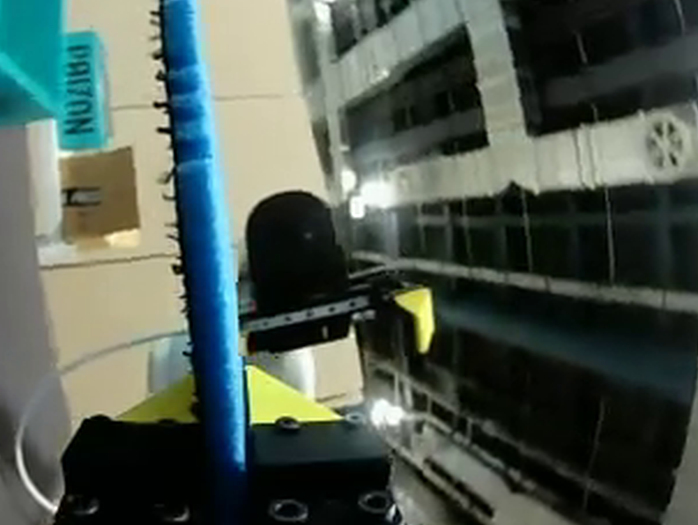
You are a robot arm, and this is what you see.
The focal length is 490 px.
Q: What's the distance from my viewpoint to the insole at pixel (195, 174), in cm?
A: about 7.3 centimeters
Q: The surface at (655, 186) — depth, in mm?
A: about 4260 millimeters
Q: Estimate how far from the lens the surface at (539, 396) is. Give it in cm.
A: about 580.4 centimeters
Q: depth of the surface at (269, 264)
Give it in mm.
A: about 334 millimeters
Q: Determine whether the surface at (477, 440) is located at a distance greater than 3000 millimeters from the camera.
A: yep
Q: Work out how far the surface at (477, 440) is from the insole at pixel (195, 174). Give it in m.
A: about 7.526 meters
